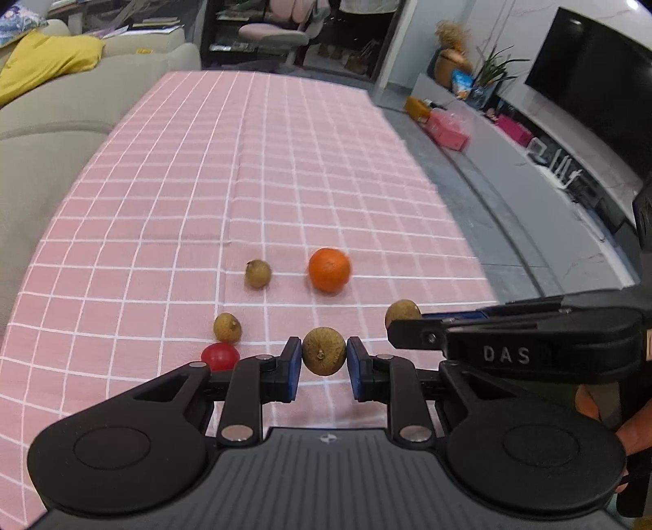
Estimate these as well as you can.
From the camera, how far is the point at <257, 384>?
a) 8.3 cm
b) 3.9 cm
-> a
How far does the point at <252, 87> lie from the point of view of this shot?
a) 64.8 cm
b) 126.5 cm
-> a
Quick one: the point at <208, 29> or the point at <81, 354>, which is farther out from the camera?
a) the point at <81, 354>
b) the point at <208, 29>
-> b
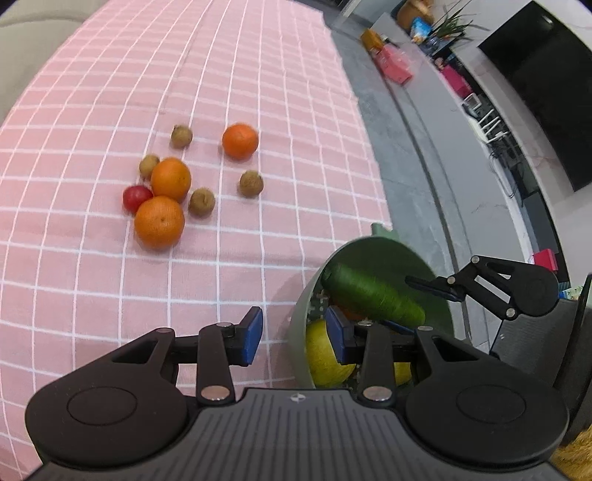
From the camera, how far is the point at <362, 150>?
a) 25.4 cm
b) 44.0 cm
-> b
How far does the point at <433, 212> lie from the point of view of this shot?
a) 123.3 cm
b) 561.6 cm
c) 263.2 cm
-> a
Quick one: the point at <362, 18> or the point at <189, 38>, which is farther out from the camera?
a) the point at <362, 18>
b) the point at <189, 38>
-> a
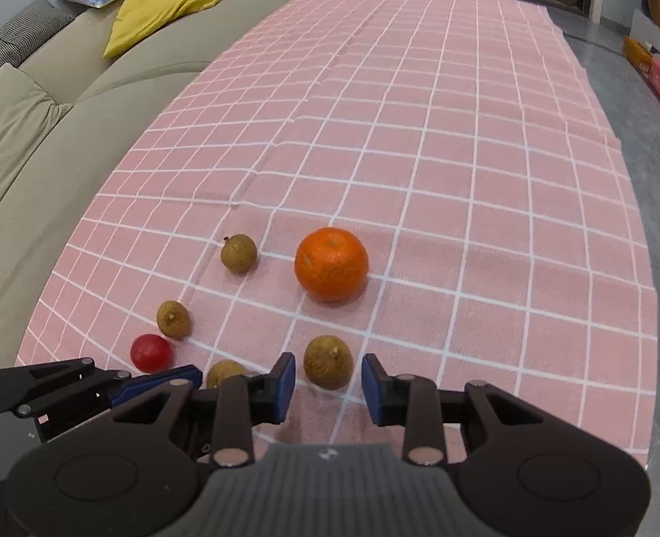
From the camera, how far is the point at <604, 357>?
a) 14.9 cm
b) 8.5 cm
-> a
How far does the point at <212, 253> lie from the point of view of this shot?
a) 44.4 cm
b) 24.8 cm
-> b
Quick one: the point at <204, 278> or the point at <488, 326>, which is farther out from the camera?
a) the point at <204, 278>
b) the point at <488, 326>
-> a
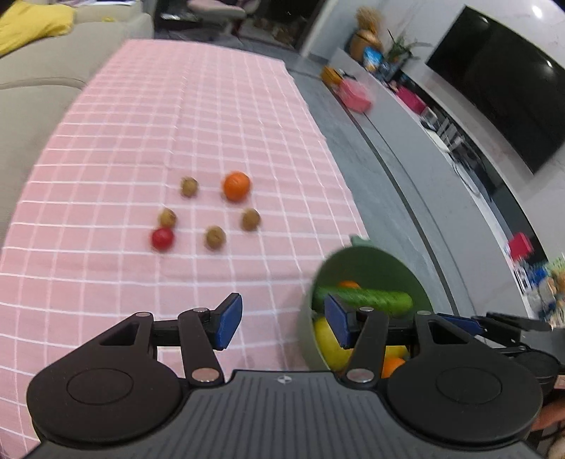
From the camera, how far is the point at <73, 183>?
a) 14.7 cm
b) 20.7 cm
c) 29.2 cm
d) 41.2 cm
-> c
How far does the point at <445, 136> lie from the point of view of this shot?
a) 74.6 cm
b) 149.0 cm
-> b
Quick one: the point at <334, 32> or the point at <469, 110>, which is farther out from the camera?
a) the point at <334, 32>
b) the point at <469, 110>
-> a
